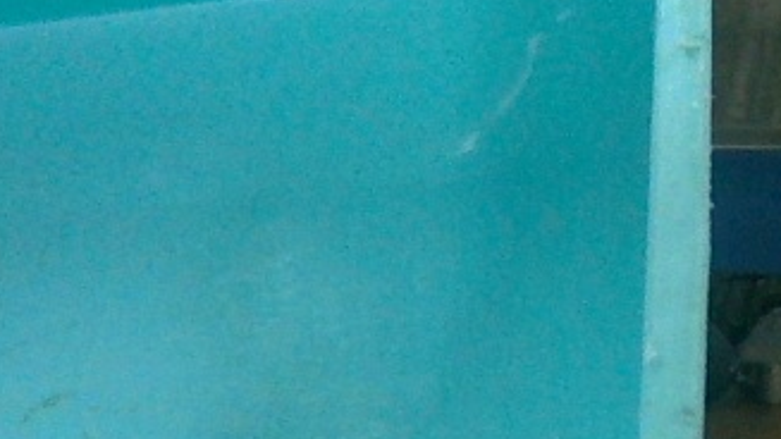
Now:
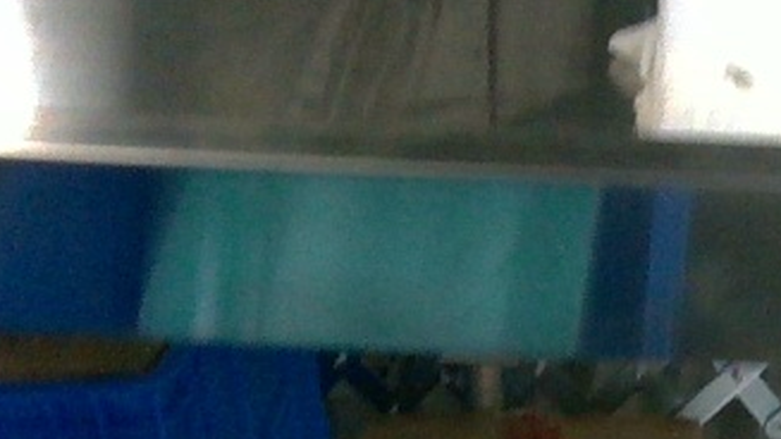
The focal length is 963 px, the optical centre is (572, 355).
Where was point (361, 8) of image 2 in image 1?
[760, 62]
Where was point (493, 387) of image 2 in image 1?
out of view
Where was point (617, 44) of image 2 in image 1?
out of view
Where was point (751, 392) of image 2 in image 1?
out of view
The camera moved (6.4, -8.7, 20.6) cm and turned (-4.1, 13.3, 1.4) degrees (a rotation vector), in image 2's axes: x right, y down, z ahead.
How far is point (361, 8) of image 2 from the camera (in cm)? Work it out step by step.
In image 1: (760, 62)
Lens distortion: small
With the camera's turn undone = (760, 62) rotated by (4.1, -13.3, -1.4) degrees = (528, -11)
Shift in x = 528 − 361 = 167 px
Pixels from centre = 528 − 572 = -44 px
Depth = (focal length × move right − pixels from centre × move ahead) ÷ shift = (963 × 6.4 − (-44) × 20.6) ÷ 167 = (6163.2 − (-906.4)) ÷ 167 = 7069.6 ÷ 167 = 42.3 cm
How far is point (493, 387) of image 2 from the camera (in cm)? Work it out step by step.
In image 1: out of view, so can't triangulate
Depth ≈ 104.6 cm
